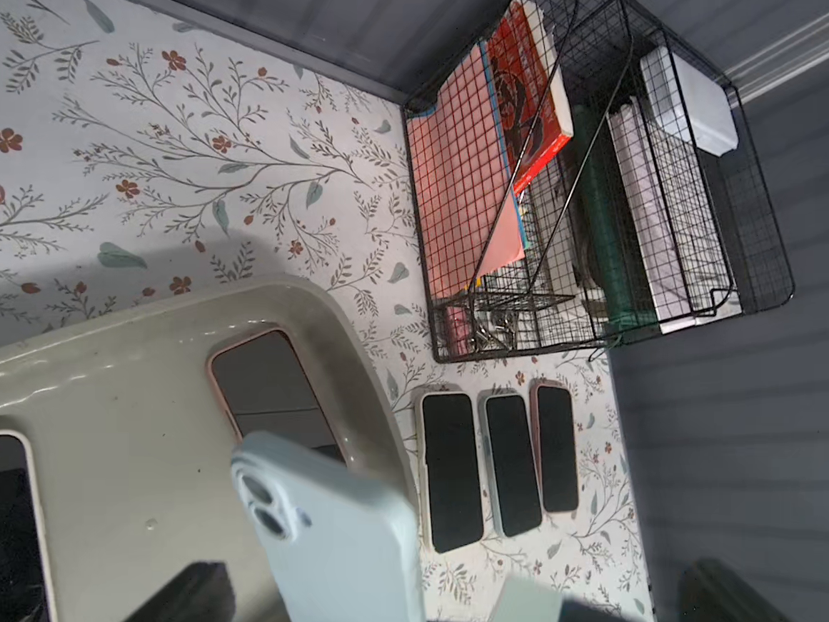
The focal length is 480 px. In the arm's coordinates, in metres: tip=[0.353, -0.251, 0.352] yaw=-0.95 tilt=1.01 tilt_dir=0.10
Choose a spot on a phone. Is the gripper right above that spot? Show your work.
Phone: at (331, 519)
Going straight down, the gripper lands at: (154, 527)
Offset right in the picture ≈ 0.009 m
Offset up in the picture ≈ 0.009 m
Picture right, in the arm's axes = (cos(yaw), sin(yaw)) = (cos(-0.95), sin(-0.95)) = (0.582, -0.813)
Picture up, in the arm's axes = (-sin(yaw), cos(yaw)) = (0.813, 0.582)
Move = offset right · picture right + offset up · picture up = 0.009 · (0.582, -0.813) + 0.009 · (0.813, 0.582) = (0.013, -0.002) m
New position = tip + move = (0.353, -0.251) + (0.013, -0.002) = (0.366, -0.253) m
Length of the move = √(0.013² + (-0.002)²) = 0.013 m
Lined up (within 0.02 m)? 0.013 < 0.02, so yes
